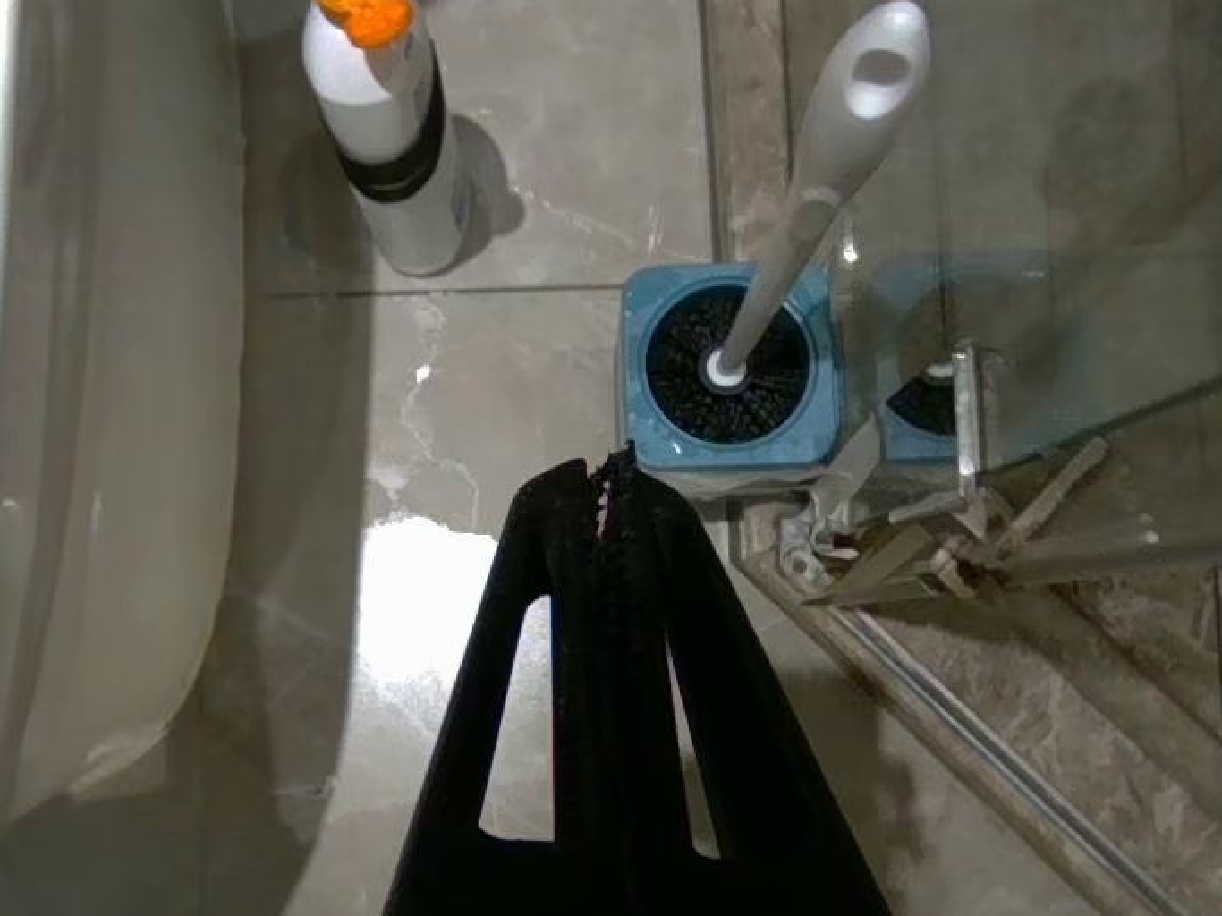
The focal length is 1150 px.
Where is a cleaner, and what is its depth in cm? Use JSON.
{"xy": [371, 61], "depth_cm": 49.1}
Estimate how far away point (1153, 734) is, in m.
0.643
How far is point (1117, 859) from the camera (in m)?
0.626
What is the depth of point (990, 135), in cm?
34.1
